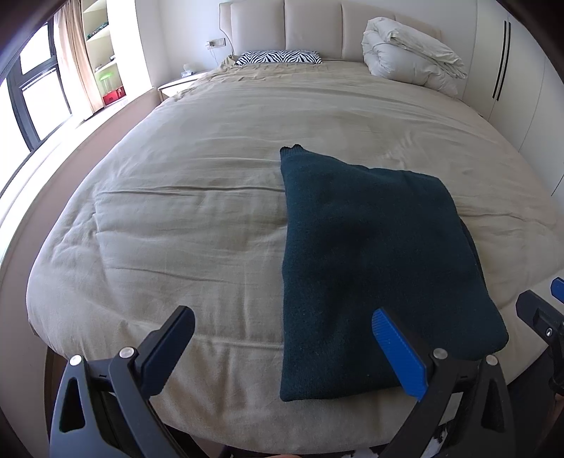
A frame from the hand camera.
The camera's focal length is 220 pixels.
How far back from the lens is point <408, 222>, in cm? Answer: Around 20.0cm.
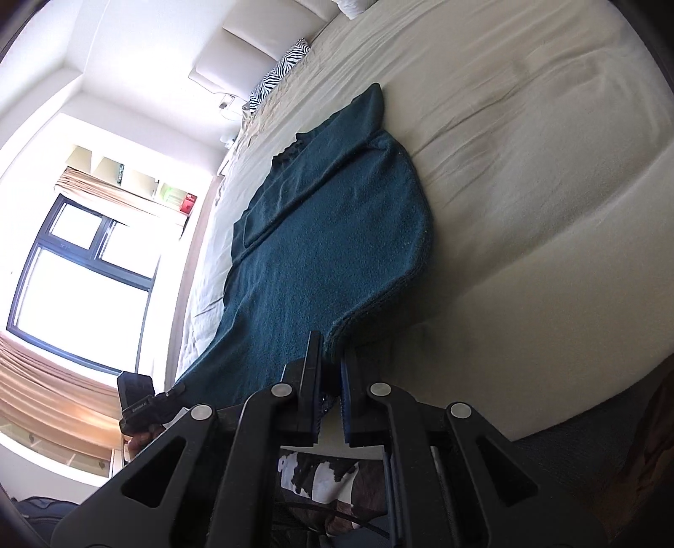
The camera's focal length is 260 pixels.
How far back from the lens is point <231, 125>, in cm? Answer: Around 214.3cm.
